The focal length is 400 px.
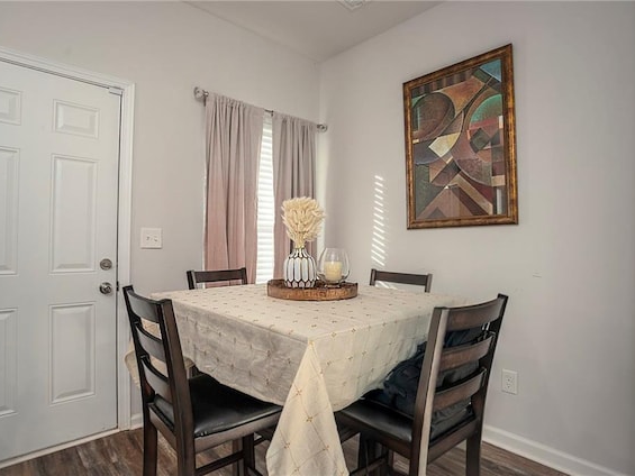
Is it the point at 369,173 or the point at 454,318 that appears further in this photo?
the point at 369,173

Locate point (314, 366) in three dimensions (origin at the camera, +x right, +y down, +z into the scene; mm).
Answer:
(-9, 334, 1028)

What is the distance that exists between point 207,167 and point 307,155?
3.02ft

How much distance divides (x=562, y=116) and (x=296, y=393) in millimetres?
1965

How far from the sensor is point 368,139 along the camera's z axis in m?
3.02

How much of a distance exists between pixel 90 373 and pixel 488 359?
6.78 ft

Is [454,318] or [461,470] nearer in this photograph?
[454,318]

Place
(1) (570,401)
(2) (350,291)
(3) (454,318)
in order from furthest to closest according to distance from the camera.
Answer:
(1) (570,401) → (2) (350,291) → (3) (454,318)

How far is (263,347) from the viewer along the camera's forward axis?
3.84 ft

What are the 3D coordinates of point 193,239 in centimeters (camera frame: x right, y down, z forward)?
(-82, 1, 260)

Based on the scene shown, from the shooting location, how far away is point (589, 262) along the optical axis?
1.96 m

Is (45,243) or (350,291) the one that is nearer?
(350,291)

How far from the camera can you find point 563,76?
206 centimetres

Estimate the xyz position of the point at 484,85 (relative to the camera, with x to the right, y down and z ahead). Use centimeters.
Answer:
(97, -89, 233)

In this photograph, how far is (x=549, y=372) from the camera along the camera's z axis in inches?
82.5

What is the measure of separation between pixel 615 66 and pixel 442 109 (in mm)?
881

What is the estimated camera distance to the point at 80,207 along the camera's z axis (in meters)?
2.16

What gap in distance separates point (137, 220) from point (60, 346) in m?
0.79

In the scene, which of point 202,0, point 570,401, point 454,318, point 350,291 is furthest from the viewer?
point 202,0

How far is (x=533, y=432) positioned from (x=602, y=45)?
1.99 metres

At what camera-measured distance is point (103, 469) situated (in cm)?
190

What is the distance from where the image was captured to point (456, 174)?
245 cm

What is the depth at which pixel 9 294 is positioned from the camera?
196cm
